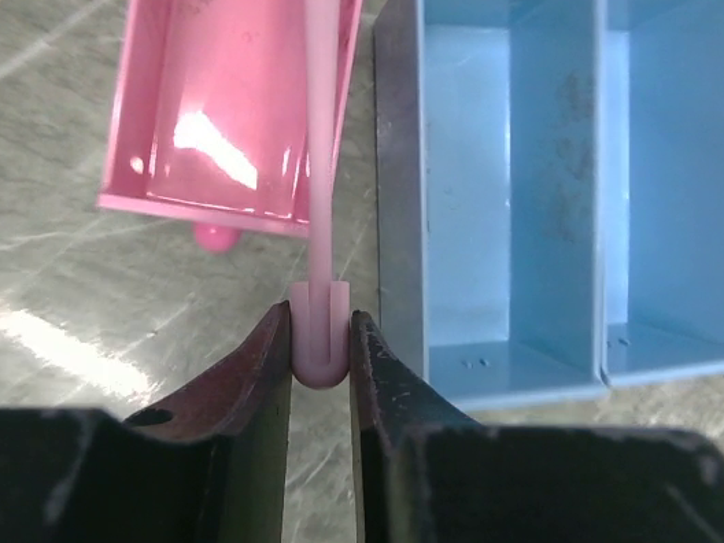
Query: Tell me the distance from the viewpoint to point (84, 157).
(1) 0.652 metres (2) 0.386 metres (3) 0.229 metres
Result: 3
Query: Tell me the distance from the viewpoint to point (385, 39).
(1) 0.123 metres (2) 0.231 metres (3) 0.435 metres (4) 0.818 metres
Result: 2
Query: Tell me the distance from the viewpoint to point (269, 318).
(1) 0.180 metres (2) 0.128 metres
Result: 2
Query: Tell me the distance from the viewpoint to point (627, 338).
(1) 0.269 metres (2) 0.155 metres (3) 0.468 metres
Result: 1
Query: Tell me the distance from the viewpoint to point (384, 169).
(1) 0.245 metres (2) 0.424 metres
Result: 1
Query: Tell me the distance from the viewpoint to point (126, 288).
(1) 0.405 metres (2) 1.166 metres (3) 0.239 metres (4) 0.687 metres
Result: 3
